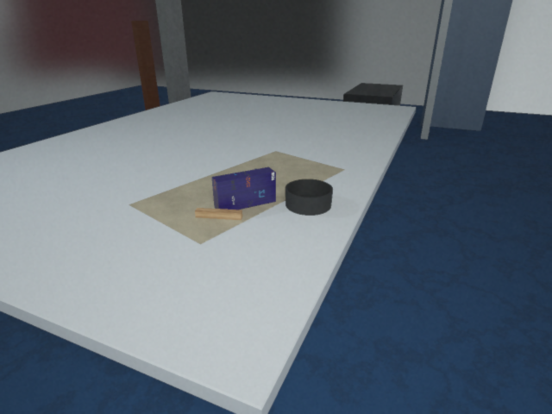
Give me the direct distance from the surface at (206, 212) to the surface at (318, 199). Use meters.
0.231 m

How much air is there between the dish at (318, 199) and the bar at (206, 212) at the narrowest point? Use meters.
0.101 m

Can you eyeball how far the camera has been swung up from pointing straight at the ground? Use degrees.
63°

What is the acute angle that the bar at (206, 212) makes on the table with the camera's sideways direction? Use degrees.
7°

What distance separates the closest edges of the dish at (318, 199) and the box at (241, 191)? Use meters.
0.021 m

